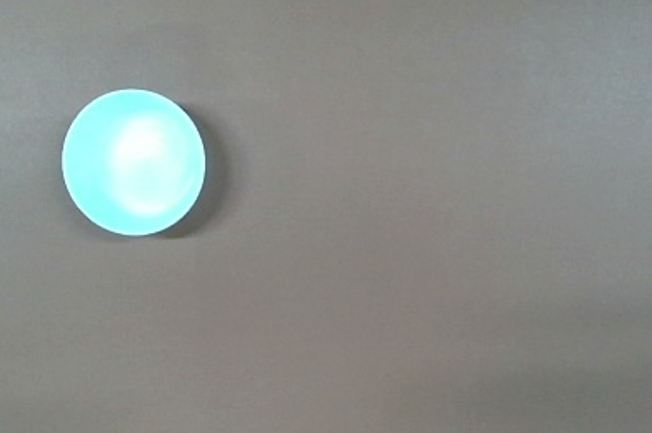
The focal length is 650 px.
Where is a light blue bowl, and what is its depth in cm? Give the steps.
Location: (134, 154)
Endpoints: (133, 89), (133, 235)
Size in pixels = 235 - 89 = 146 px
True size ≈ 12.3 cm
Distance = focal length × true size / size in pixels = 650 × 12.3 / 146 = 54.8 cm
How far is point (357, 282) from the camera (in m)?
0.58
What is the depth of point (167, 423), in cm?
60.0
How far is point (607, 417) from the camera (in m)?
0.58
